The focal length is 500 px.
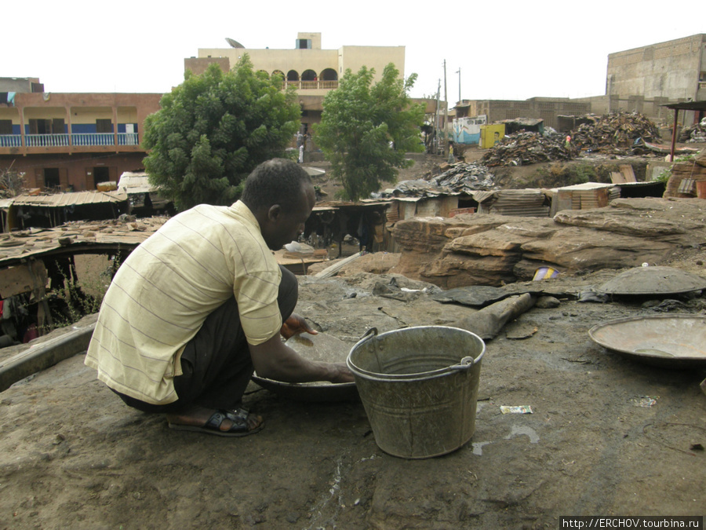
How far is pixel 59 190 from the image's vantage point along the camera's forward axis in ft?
84.3

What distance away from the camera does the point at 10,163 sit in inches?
1035

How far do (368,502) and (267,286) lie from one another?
2.77ft

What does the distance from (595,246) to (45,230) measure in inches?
406

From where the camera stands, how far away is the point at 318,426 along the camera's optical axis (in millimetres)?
2248

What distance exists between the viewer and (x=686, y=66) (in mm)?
33500

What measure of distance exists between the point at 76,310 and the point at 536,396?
7295mm

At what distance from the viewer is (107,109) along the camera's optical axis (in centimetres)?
2764

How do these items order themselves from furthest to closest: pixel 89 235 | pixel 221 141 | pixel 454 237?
1. pixel 221 141
2. pixel 89 235
3. pixel 454 237

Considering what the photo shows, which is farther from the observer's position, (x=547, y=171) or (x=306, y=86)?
(x=306, y=86)

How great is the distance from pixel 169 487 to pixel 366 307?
285cm

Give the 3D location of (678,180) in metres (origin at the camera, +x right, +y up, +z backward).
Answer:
(6.18, 1.61, -9.56)

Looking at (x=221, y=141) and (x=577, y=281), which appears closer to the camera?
(x=577, y=281)

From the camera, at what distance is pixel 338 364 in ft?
7.14

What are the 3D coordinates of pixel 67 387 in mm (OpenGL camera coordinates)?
(-1619, -693, -2848)

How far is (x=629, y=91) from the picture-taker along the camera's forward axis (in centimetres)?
3888

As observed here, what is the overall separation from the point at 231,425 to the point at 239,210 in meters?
0.92

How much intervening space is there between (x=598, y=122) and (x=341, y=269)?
76.6ft

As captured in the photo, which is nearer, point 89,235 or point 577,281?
point 577,281

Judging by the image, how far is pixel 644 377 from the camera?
8.33ft

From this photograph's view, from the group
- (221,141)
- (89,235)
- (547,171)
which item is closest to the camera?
(89,235)

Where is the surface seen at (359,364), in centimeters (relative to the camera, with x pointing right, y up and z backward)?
(3, -43, -216)

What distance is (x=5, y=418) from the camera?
7.90 feet
